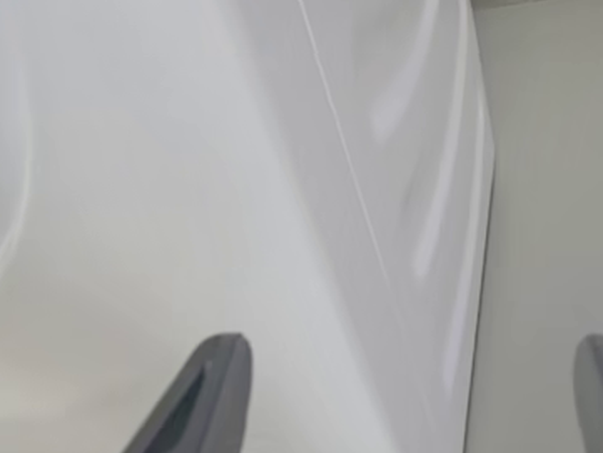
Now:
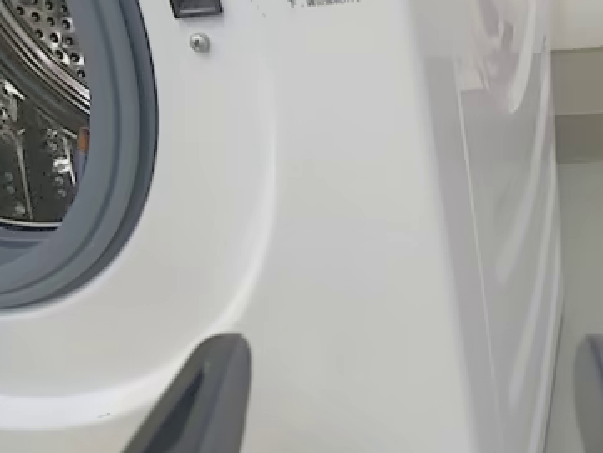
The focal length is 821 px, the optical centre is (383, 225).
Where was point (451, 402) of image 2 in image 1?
[314, 290]
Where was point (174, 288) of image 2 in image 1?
out of view
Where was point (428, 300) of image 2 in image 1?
[254, 161]
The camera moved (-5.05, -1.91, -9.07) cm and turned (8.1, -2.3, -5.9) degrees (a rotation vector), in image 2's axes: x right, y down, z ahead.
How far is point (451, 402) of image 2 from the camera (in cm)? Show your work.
Match in image 1: (314, 290)
Lens distortion: small
With the camera's turn undone = (314, 290) rotated by (-8.1, 2.3, 5.9) degrees = (334, 402)
Shift in x = 334 - 451 = -117 px
Pixels from centre = 334 - 383 = -49 px
Depth = (focal length * move right - pixels from centre * move ahead) / shift = (821 * (-5.05) - (-49) * (-9.07)) / (-117) = (-4146.05 - 444.43) / (-117) = -4590.48 / (-117) = 39.2 cm
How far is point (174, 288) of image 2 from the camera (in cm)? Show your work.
Match in image 1: out of view, so can't triangulate
Estimated depth ~ 41.7 cm
